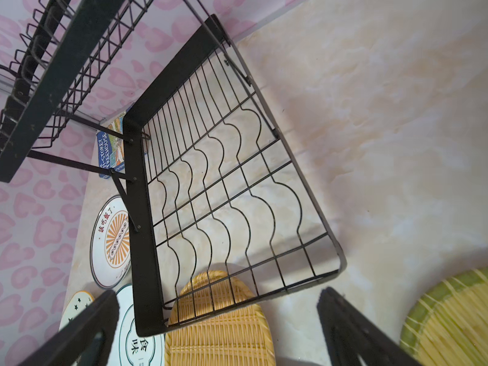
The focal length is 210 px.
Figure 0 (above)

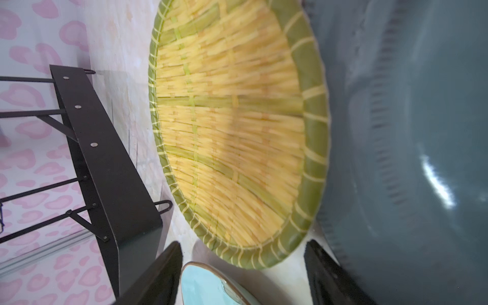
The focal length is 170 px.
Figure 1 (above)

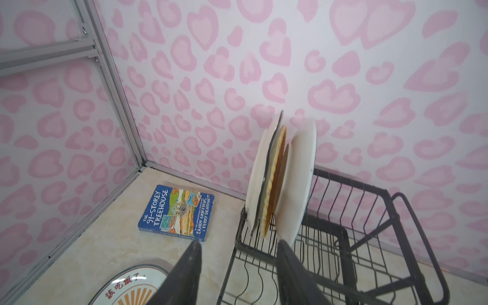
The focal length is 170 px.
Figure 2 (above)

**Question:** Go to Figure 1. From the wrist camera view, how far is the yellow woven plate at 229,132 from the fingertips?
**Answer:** 69 millimetres.

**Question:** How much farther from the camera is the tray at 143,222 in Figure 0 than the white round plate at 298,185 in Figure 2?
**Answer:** 171 millimetres.

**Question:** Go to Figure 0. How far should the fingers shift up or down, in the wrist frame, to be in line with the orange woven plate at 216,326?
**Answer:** Down by 208 millimetres.

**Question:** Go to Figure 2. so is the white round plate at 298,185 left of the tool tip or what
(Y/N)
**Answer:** N.

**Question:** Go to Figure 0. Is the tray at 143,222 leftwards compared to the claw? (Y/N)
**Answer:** Y.

